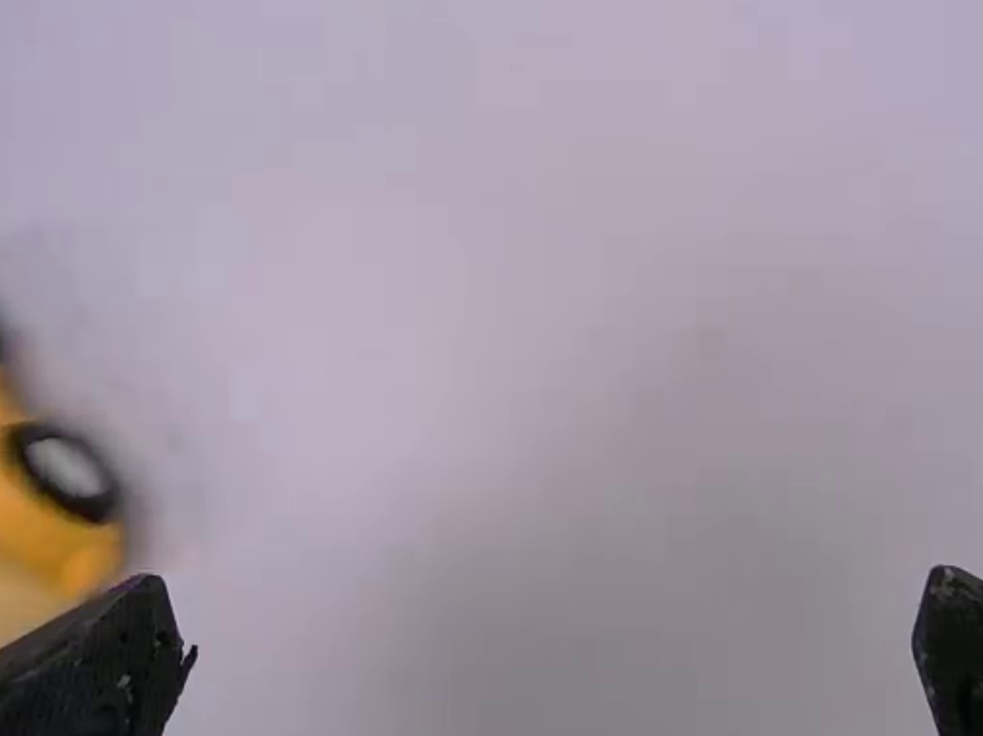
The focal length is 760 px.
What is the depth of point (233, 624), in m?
0.174
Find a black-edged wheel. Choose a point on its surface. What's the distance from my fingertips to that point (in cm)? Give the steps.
Where the fingertips would meet: at (548, 614), depth: about 9.5 cm
Black-edged wheel: at (64, 467), depth: about 15.8 cm
Ahead = object depth - fingertip depth = 15.8 - 9.5 = 6.3 cm
Right of the fingertips: about -10.1 cm
Down from the fingertips: about -0.7 cm
Total distance = sqrt(ahead^2 + right^2 + down^2) = sqrt(6.3^2 + (-10.1)^2 + (-0.7)^2) = 11.9 cm
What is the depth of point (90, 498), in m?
0.160
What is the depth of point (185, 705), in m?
0.171
